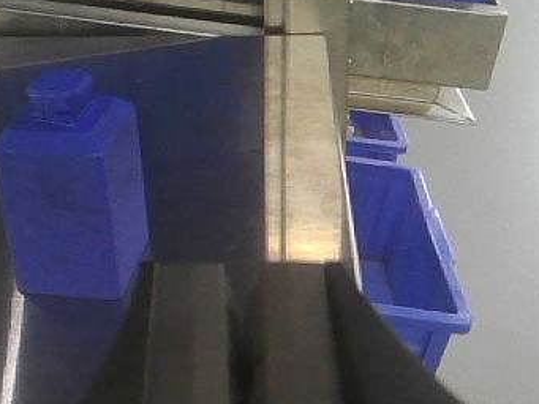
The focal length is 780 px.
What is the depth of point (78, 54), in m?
0.564
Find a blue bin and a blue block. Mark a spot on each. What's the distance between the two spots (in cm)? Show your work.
Blue bin: at (407, 262), depth ≈ 115.9 cm
Blue block: at (70, 177), depth ≈ 29.7 cm
Difference across the image ≈ 37.3 cm
Depth difference = 115.9 − 29.7 = 86.2 cm
Total distance = √(difference across the image² + depth difference²) = √(37.3² + 86.2²) = 93.9 cm
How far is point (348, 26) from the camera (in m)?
0.577
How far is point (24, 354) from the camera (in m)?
0.294
